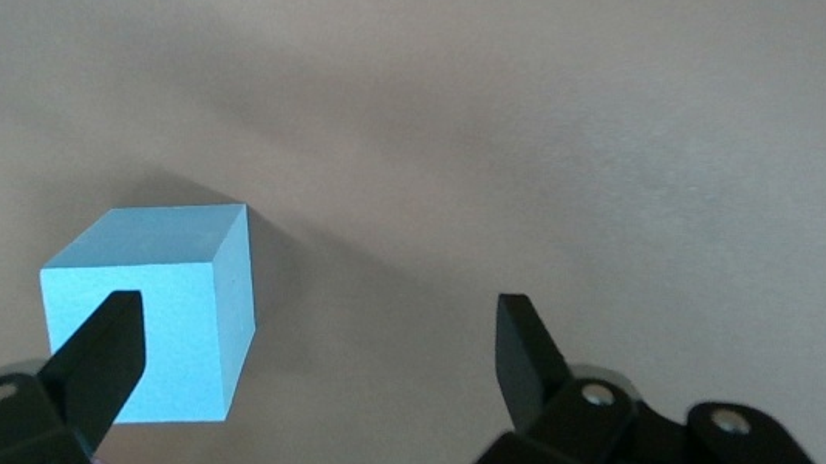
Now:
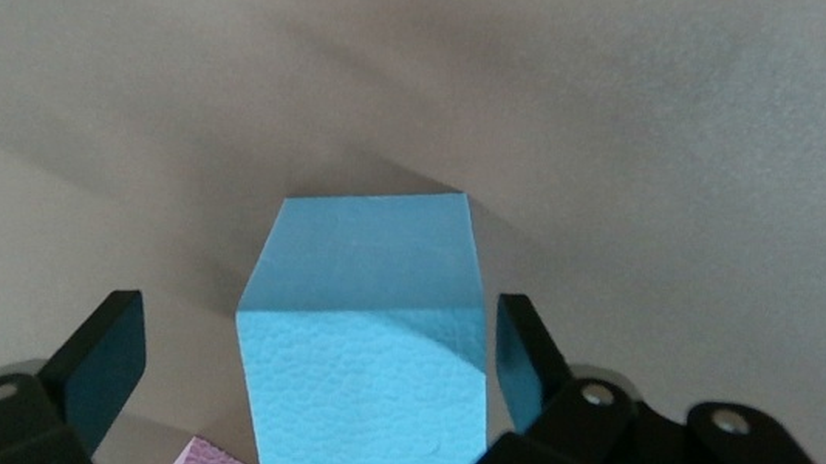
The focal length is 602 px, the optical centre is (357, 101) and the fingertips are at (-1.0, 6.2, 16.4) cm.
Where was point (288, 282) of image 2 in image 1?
[86, 252]
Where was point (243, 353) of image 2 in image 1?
[45, 301]
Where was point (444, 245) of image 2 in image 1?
[208, 231]
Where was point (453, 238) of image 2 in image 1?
[217, 227]
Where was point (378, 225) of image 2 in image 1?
[170, 222]
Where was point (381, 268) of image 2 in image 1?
[156, 244]
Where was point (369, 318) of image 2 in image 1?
[133, 271]
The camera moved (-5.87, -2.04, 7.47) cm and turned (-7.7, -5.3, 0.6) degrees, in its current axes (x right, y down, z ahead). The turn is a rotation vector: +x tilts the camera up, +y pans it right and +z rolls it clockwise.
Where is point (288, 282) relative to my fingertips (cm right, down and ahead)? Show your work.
Match in image 1: (86, 252)
Lens distortion: small
With the camera's turn undone = (86, 252) rotated by (7.7, 5.3, -0.6) degrees = (157, 167)
Shift in x = 157 - 288 = -131 px
Pixels from centre = 157 - 357 = -200 px
Depth = (focal length · move right - pixels from centre · move ahead) / shift = (602 · (-5.87) - (-200) · 7.47) / (-131) = (-3533.74 - (-1494)) / (-131) = -2039.74 / (-131) = 15.6 cm
Right of the camera = (x - centre x) · depth / focal length = (288 - 357) · 15.6 / 602 = -1.8 cm
Down from the camera = (y - centre y) · depth / focal length = (282 - 101) · 15.6 / 602 = 4.7 cm
Offset = (right, down, depth) - fingertips = (-1.8, 4.7, 15.6) - (-1.0, 6.2, 16.4) = (-0.8, -1.5, -0.8) cm
Between the fingers? maybe
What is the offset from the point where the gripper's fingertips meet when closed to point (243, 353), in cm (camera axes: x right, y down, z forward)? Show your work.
Match in image 1: (45, 301)
Lens distortion: small
With the camera's turn undone = (45, 301) rotated by (7.7, 5.3, -0.6) degrees = (123, 211)
Shift in y = 211 - 353 = -142 px
Pixels from centre = 211 - 101 = 110 px
Depth = (focal length · move down - pixels from centre · move ahead) / shift = (602 · (-2.04) - 110 · 7.47) / (-142) = (-1228.08 - 821.7) / (-142) = -2049.78 / (-142) = 14.4 cm
Right of the camera = (x - centre x) · depth / focal length = (243 - 357) · 14.4 / 602 = -2.7 cm
Down from the camera = (y - centre y) · depth / focal length = (353 - 101) · 14.4 / 602 = 6.0 cm
Offset = (right, down, depth) - fingertips = (-2.7, 6.0, 14.4) - (-1.0, 6.2, 16.4) = (-1.7, -0.2, -2.0) cm
Between the fingers? yes
